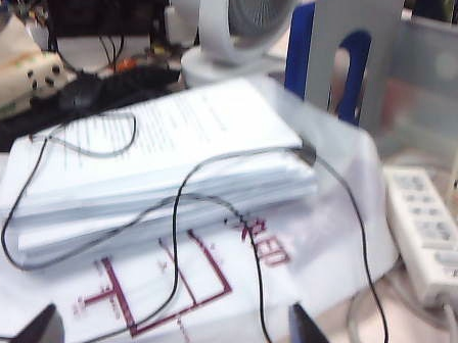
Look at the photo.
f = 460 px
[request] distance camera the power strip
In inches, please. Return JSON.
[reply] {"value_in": 16.3}
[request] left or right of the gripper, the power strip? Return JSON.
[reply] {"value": "right"}
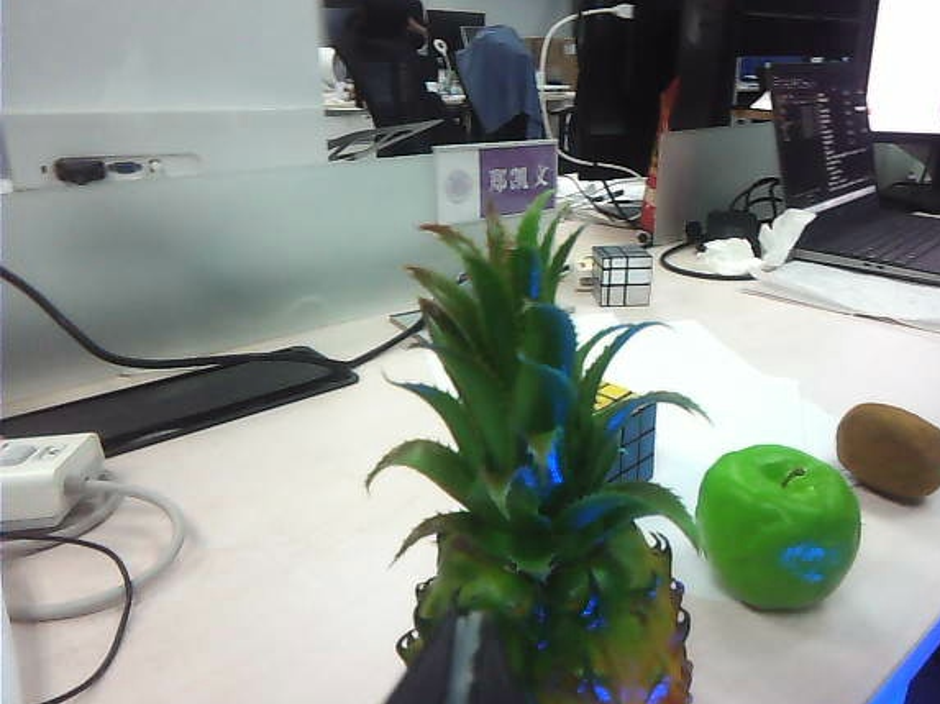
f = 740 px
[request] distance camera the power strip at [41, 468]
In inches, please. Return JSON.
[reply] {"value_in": 16.3}
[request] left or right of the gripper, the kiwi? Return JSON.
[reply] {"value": "right"}
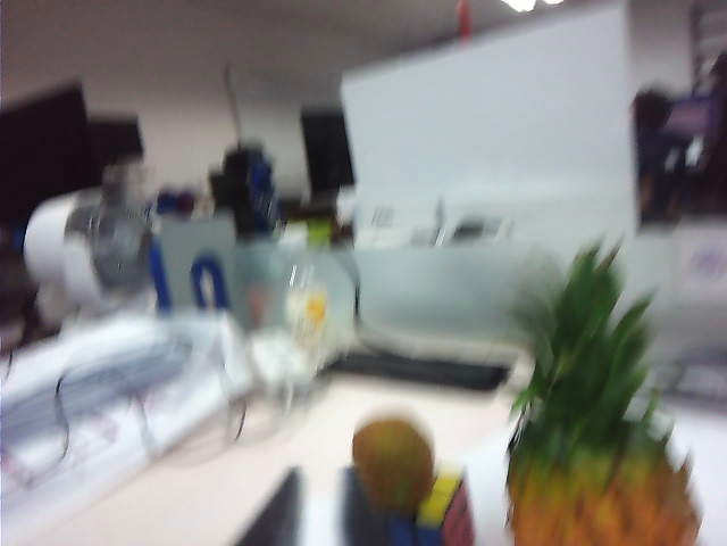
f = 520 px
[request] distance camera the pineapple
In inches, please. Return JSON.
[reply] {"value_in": 10.2}
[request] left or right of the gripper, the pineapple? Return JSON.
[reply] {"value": "right"}
